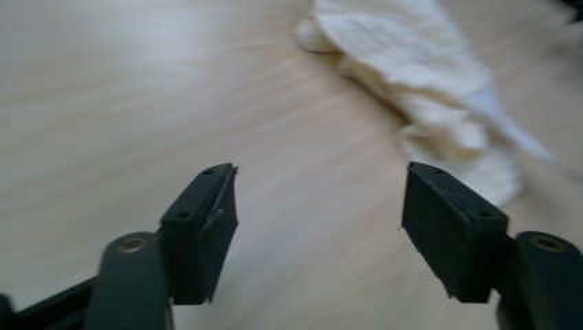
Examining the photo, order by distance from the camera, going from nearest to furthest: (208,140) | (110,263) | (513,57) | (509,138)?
(110,263) → (208,140) → (509,138) → (513,57)

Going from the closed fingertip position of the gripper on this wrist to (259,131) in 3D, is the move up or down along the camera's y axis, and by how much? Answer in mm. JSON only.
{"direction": "up", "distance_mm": 29}

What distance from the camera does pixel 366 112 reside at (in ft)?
0.712

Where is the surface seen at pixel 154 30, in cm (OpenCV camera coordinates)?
(-10.7, -10.4, 23.0)

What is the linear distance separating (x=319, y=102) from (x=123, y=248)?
0.173 m

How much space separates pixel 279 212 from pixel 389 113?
11.7cm

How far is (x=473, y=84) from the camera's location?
0.820 ft

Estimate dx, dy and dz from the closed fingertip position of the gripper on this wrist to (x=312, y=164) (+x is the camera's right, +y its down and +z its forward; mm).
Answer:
(3, -8, 71)

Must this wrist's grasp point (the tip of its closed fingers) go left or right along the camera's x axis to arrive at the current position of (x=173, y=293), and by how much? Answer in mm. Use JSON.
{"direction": "left", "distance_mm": 38}

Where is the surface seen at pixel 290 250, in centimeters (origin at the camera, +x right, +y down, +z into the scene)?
(0.0, 4.4, 15.3)

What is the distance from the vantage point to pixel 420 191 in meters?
0.088

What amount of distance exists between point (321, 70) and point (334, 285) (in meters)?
0.160

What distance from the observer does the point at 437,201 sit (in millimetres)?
79

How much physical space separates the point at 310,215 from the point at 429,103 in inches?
5.54

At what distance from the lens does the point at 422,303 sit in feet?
0.488

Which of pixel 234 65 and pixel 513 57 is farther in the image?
pixel 513 57

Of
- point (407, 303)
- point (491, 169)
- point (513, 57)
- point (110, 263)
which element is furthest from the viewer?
point (513, 57)

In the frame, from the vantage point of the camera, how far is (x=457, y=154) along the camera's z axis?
0.209 metres

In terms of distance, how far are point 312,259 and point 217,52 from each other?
167 mm

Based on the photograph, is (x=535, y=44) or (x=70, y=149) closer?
(x=70, y=149)

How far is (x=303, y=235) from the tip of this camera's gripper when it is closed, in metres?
0.054

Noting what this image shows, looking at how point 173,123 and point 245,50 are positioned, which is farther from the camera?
point 245,50

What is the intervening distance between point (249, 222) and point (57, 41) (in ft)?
0.628

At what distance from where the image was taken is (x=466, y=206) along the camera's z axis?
0.071 meters

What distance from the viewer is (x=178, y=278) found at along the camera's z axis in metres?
0.069

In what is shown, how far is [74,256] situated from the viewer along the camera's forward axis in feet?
0.446

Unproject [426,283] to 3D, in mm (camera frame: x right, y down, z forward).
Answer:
(70, 62, 154)
